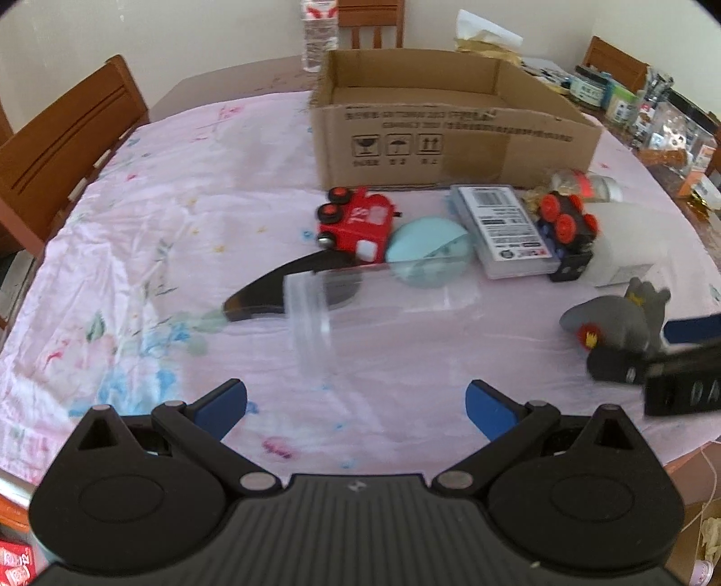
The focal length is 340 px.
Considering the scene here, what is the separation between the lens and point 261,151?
30.6 cm

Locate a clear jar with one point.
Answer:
[360, 310]

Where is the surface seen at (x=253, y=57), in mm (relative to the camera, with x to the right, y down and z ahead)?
(-407, -973, 1021)

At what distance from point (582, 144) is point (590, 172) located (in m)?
0.11

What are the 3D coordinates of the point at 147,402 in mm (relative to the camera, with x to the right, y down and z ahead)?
(-121, 58, 161)

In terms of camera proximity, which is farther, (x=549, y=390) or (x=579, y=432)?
(x=549, y=390)

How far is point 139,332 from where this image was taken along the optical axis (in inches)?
7.34

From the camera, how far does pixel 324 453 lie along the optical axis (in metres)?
0.15

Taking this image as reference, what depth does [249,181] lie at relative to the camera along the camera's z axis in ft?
0.90

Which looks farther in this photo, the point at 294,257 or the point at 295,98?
the point at 295,98

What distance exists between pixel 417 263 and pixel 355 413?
93mm

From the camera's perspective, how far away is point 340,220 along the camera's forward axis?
0.677 feet

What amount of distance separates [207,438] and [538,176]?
302 mm

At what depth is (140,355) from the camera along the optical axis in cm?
17.7

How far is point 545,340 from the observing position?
183 mm

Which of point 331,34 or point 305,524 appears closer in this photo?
point 305,524

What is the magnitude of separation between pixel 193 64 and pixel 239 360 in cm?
141.3

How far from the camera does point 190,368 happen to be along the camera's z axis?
0.17 meters
